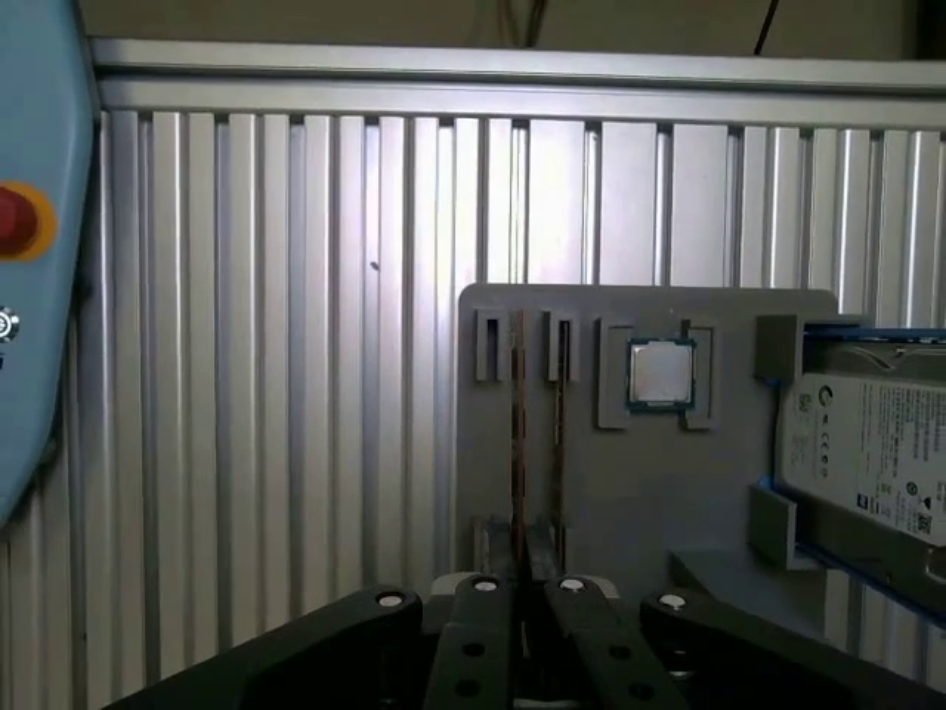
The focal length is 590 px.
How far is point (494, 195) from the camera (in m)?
0.313
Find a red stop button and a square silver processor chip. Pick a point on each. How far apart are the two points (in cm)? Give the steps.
Red stop button: at (18, 213), depth ≈ 26.0 cm
Square silver processor chip: at (661, 363), depth ≈ 30.0 cm
Difference in the image plane ≈ 30.8 cm
Depth difference = 30.0 - 26.0 = 4.0 cm
Straight-line distance = √(difference in the image plane² + depth difference²) = √(30.8² + 4.0²) = 31.1 cm
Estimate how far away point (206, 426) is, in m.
0.314
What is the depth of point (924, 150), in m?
0.319
